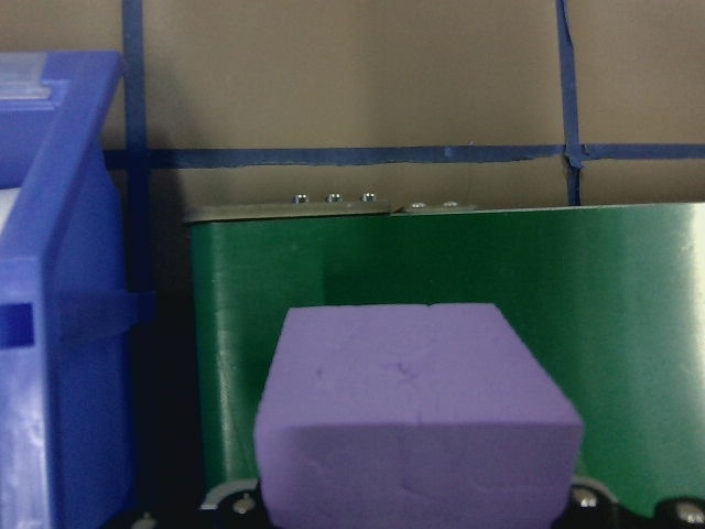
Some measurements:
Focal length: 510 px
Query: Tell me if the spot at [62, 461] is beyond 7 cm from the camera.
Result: Yes
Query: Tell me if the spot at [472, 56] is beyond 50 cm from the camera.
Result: No
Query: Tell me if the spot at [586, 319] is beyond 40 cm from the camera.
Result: No
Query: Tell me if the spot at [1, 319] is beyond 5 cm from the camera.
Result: Yes
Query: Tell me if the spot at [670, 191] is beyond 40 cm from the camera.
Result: No
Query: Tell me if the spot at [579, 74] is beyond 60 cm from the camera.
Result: No
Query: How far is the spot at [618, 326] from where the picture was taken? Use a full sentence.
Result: The range from the camera to the spot at [618, 326] is 22.3 cm.
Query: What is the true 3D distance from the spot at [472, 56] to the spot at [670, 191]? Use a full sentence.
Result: The Euclidean distance from the spot at [472, 56] to the spot at [670, 191] measures 14.7 cm.
